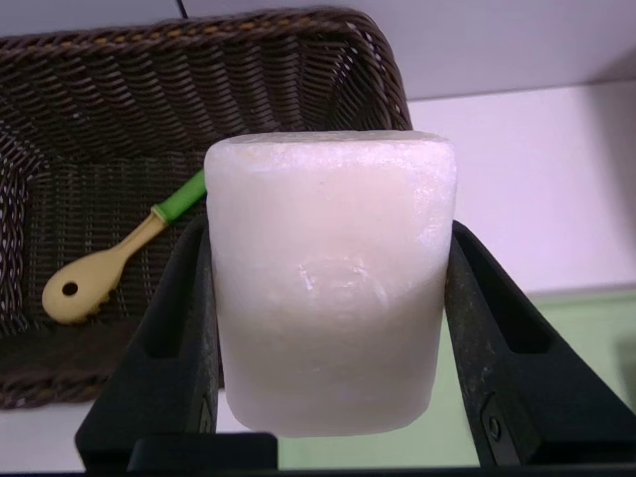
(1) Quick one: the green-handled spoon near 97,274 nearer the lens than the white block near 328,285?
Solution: no
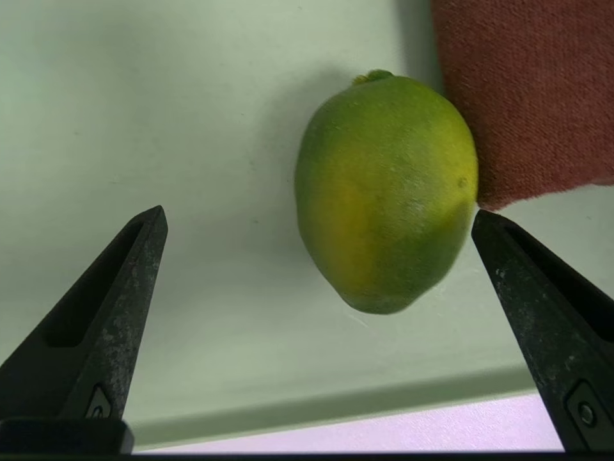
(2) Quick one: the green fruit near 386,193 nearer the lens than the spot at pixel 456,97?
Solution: yes
